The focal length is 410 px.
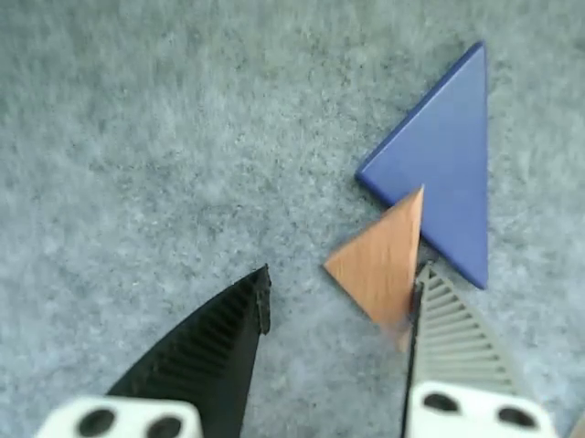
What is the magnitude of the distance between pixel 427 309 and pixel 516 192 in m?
0.045

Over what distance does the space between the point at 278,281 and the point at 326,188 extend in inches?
1.23

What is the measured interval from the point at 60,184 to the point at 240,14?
0.073 metres

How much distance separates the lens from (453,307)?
10.3 cm

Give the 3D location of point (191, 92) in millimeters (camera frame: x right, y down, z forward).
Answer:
(-29, -37, 119)

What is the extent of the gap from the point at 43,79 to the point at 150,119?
0.034m

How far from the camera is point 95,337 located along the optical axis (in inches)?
5.10

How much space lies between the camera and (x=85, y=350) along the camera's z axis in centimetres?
13.0

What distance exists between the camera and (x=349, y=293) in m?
0.117

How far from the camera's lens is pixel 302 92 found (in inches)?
4.63

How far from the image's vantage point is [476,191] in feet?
0.370

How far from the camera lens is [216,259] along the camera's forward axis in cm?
12.4

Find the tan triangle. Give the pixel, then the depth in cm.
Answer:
(384, 260), 11.1 cm

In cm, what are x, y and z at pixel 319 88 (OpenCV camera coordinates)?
(0.8, -3.7, 11.7)

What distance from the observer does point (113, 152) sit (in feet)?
0.403
